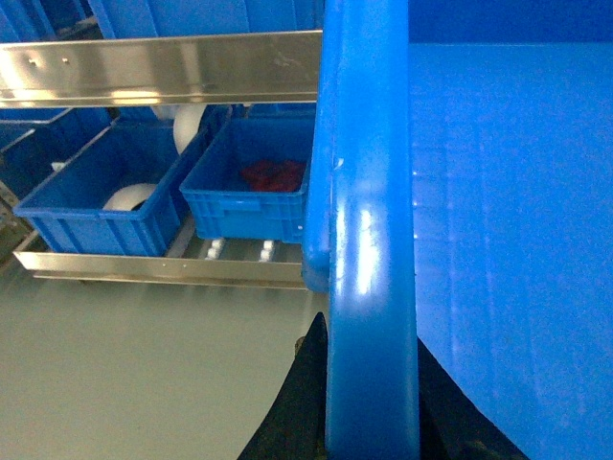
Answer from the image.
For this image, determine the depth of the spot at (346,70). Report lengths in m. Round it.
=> 0.09 m
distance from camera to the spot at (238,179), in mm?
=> 1276 mm
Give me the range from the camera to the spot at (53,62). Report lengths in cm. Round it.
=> 58 cm
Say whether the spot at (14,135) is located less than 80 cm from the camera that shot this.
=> No
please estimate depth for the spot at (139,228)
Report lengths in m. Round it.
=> 0.96 m
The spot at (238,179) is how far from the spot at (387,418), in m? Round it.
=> 1.26 m
